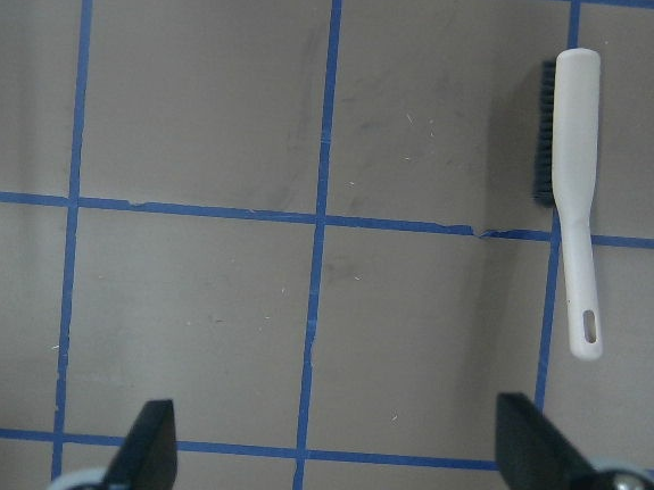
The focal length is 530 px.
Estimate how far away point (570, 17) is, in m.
0.516
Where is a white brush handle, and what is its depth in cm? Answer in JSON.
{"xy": [577, 64], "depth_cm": 46.8}
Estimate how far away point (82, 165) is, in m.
0.516
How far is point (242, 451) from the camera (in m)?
0.533
